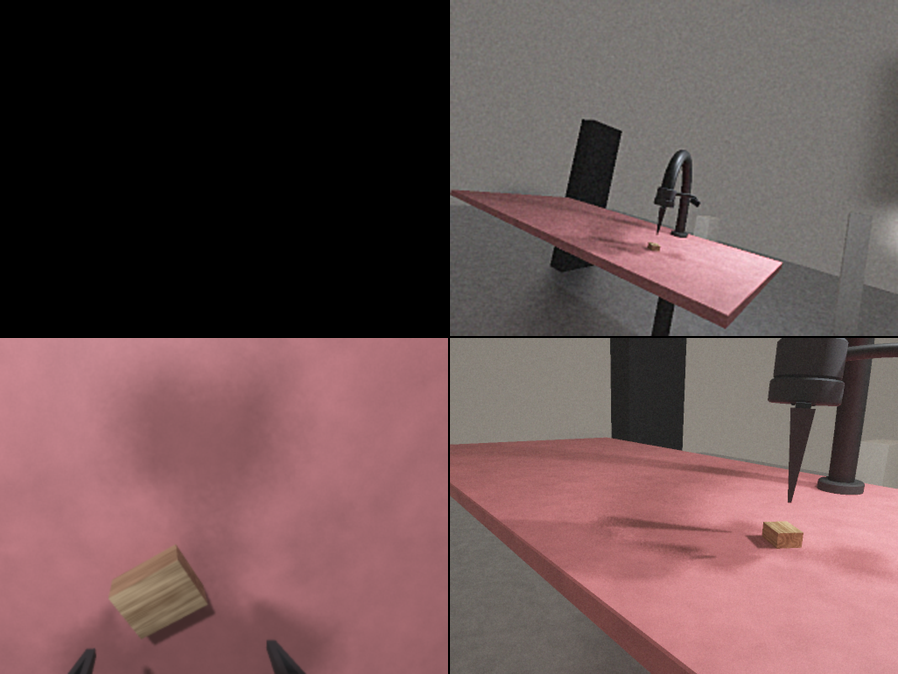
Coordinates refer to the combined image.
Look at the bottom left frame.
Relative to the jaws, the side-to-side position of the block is 12 mm to the left.
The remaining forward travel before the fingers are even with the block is 43 mm.
